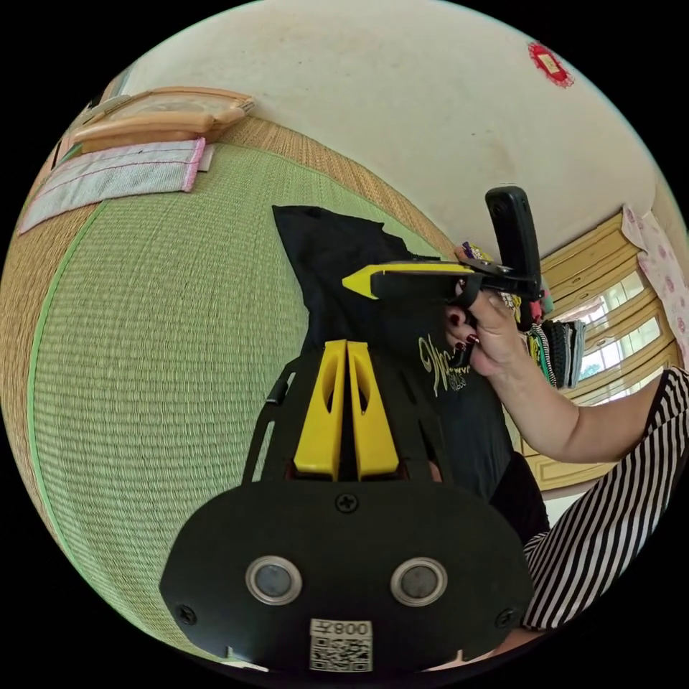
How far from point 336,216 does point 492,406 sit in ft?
2.12

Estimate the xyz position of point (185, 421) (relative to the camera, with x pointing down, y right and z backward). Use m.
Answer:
(0.057, -0.126, -0.122)

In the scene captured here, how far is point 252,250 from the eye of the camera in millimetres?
213

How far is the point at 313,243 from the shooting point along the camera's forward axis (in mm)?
267

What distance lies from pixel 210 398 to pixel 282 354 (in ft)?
0.27

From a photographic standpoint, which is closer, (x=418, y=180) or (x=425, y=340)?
(x=425, y=340)

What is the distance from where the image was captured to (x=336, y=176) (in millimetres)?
434

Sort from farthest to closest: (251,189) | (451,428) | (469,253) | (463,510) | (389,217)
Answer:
(469,253) > (389,217) > (451,428) > (251,189) > (463,510)

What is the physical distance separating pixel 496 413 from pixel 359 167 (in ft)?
3.22

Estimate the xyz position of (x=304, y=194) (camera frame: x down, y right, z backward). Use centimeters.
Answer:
(-29.9, -8.0, -31.8)

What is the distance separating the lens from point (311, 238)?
26.6cm

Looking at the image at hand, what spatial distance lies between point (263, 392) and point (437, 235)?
1.06 meters

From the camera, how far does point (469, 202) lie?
78.7cm

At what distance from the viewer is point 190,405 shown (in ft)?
0.42

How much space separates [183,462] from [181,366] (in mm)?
78

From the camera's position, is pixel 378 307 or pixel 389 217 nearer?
pixel 378 307

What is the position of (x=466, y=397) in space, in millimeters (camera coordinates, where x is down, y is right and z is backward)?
(111, 280, -413)

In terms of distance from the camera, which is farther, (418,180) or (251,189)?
(418,180)

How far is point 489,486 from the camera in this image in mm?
341

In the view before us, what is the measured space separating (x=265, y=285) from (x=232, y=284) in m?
0.04

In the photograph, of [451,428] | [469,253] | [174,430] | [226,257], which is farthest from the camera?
[469,253]

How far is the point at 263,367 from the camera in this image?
0.18m

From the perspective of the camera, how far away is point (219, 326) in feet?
0.54
